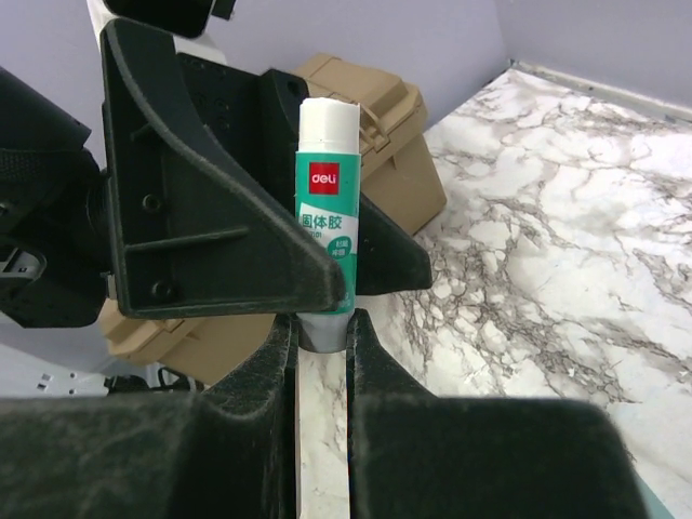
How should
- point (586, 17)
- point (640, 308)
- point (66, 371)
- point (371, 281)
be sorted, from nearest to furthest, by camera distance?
point (371, 281) → point (640, 308) → point (66, 371) → point (586, 17)

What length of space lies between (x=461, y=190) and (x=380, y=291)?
1.640 ft

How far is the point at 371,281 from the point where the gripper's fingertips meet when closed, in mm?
19

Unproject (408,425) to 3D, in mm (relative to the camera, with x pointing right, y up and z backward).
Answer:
(4, -12, -32)

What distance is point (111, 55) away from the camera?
0.14 meters

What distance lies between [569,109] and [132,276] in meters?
0.65

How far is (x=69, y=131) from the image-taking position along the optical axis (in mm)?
199

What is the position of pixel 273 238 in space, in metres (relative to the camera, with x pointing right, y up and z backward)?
(-0.021, 0.007, -0.116)

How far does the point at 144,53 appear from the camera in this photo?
13.8cm

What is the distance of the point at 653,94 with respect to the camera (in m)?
0.55

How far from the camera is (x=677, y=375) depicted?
0.36m

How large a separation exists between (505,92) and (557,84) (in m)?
0.08

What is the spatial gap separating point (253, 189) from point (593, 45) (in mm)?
659

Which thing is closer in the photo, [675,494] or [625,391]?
[675,494]

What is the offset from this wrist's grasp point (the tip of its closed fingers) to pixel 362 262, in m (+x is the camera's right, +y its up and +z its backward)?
(0.011, 0.020, -0.005)

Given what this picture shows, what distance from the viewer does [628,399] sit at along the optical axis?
368mm

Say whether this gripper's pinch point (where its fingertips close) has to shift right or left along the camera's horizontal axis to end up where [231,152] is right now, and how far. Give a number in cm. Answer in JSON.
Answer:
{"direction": "left", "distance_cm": 4.3}

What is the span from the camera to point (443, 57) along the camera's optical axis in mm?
730

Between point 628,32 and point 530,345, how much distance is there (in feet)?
1.37

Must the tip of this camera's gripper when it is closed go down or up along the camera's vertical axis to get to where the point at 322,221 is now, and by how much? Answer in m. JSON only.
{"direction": "up", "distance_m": 0.031}

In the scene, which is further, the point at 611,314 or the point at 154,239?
the point at 611,314

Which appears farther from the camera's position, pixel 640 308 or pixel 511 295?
pixel 511 295

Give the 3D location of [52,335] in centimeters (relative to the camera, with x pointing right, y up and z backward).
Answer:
(-52.6, -13.0, -74.2)

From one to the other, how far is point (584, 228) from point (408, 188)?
0.692 feet

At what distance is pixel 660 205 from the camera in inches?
18.02

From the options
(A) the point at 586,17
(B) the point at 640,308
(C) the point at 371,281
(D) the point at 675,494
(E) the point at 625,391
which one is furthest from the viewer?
(A) the point at 586,17

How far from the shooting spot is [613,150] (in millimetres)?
529
